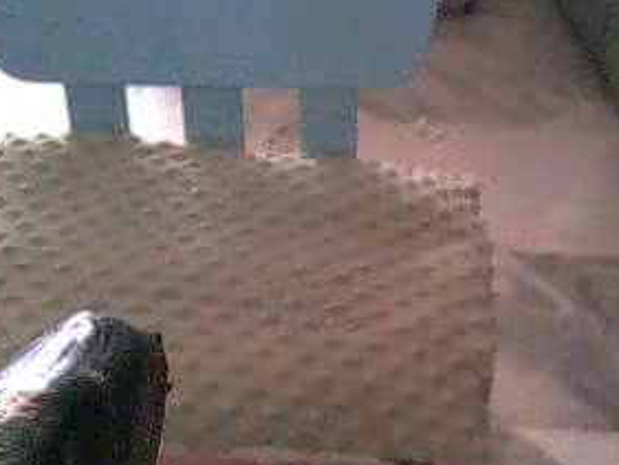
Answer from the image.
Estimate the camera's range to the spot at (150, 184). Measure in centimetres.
67 centimetres

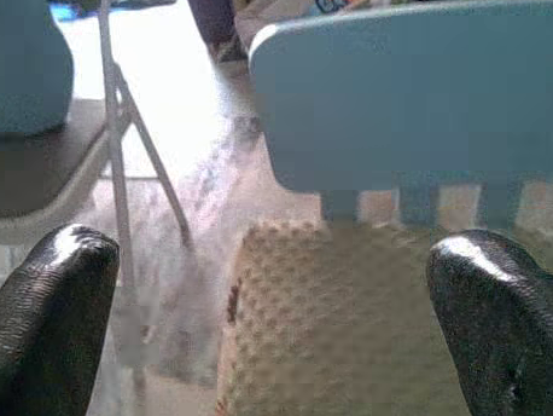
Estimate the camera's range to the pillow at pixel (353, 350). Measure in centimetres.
46 centimetres

